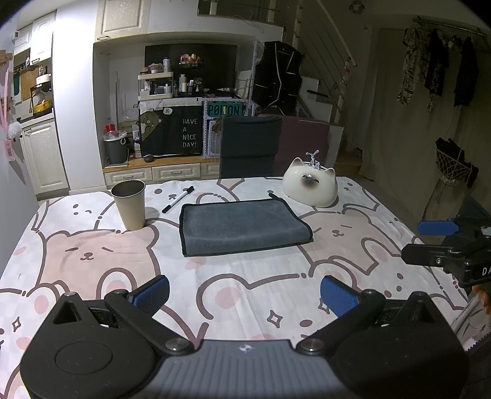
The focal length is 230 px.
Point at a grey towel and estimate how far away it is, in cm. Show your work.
Position in the image: (241, 226)
Opposite edges: (179, 231), (303, 221)
Apparent size = sqrt((303 - 179)^2 + (231 - 221)^2) = 124 px
True size: about 29.8 cm
Distance = focal length * true size / apparent size = 230 * 29.8 / 124 = 55.3 cm
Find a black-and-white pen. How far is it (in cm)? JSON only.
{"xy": [190, 190], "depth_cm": 66.9}
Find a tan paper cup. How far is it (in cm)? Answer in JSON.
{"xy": [130, 207], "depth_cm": 46.1}
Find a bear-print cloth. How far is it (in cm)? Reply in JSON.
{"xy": [77, 245], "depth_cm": 43.7}
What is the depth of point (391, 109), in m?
2.230
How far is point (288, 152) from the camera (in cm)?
209.2
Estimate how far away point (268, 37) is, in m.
1.532
